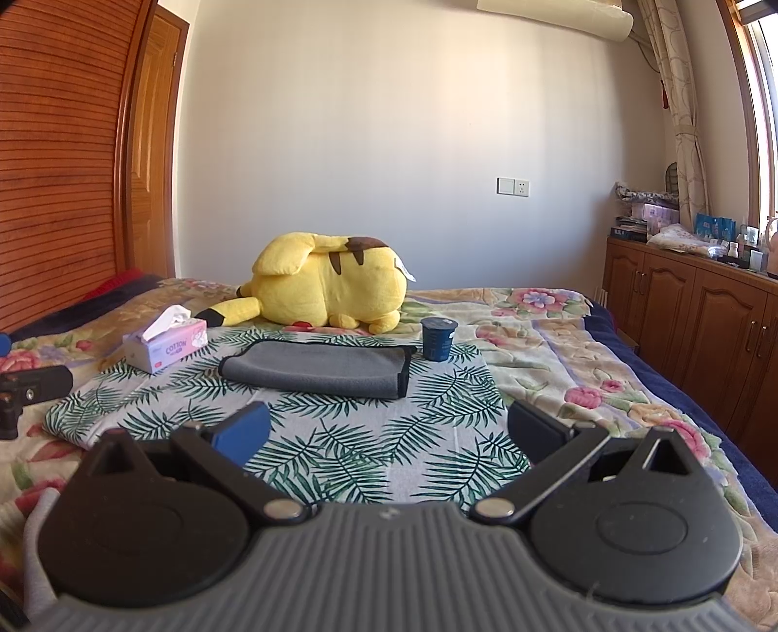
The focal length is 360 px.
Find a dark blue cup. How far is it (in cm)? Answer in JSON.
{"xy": [436, 330], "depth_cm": 62.9}
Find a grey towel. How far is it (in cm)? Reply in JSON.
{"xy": [309, 367], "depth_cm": 56.8}
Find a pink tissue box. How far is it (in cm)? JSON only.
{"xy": [155, 354], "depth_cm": 51.4}
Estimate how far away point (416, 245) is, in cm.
182.4
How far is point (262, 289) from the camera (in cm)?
81.8
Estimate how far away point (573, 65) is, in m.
1.427
